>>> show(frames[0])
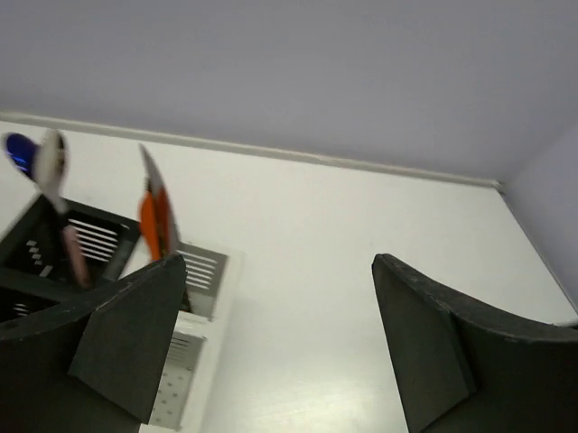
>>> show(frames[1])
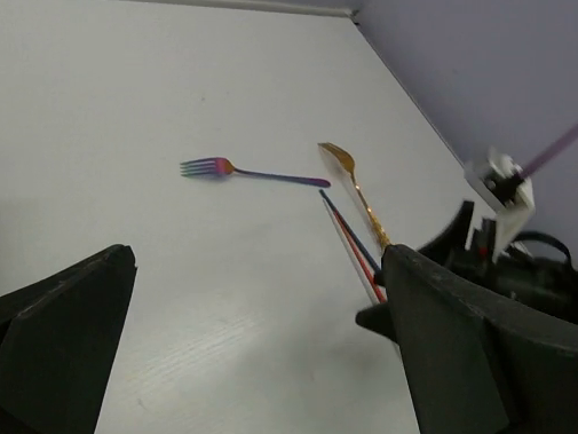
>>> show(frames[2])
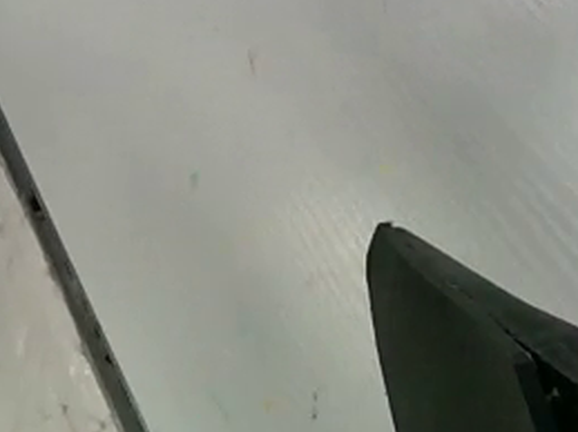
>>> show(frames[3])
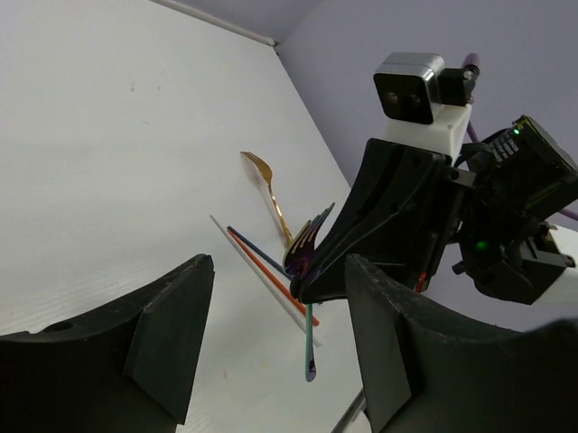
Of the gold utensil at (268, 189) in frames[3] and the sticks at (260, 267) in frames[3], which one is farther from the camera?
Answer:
the gold utensil
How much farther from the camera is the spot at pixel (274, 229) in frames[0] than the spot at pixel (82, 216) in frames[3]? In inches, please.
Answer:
9.8 inches
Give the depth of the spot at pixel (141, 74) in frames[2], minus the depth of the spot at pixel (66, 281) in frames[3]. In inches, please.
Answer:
3.9 inches
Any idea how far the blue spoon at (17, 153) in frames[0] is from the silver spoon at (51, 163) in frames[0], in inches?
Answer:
1.1 inches
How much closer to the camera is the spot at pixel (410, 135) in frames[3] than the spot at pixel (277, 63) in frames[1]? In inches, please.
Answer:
18.2 inches
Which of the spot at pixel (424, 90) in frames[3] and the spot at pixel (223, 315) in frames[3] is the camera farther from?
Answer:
the spot at pixel (223, 315) in frames[3]
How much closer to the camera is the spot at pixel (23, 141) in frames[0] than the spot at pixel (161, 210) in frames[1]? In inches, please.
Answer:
5.9 inches
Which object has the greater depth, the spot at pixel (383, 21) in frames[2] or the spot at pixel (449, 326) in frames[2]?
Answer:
the spot at pixel (383, 21) in frames[2]
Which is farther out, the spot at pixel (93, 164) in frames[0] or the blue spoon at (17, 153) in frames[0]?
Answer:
the spot at pixel (93, 164) in frames[0]
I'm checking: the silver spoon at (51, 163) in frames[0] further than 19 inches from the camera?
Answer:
no
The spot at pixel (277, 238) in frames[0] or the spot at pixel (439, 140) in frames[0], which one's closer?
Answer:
the spot at pixel (277, 238) in frames[0]
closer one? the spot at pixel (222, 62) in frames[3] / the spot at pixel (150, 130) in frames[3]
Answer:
the spot at pixel (150, 130) in frames[3]
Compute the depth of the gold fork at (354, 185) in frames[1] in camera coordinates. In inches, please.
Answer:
25.2 inches
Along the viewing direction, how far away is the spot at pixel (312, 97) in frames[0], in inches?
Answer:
25.1 inches
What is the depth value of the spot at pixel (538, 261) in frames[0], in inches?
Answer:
30.8 inches
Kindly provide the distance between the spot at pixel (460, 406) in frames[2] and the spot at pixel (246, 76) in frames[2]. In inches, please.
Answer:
10.7 inches
